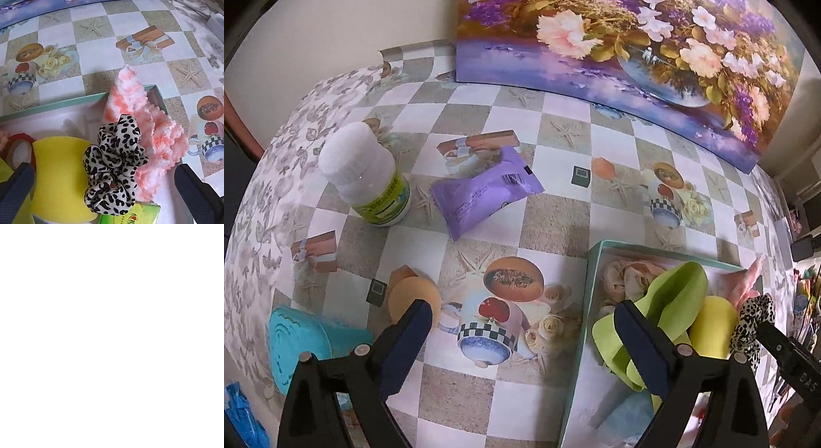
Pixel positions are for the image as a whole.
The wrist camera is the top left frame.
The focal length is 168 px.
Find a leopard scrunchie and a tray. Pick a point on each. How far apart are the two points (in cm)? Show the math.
Leopard scrunchie: pixel (113, 165), depth: about 14.8 cm
Tray: pixel (56, 105), depth: about 19.8 cm
Difference across the image: about 8.7 cm
Depth difference = 19.8 - 14.8 = 5.0 cm
Total distance = sqrt(difference across the image^2 + depth difference^2) = sqrt(8.7^2 + 5.0^2) = 10.0 cm
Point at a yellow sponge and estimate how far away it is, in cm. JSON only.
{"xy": [58, 176], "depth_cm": 16.5}
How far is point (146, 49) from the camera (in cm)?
25.1
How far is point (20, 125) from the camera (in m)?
0.213
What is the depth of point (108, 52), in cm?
24.9
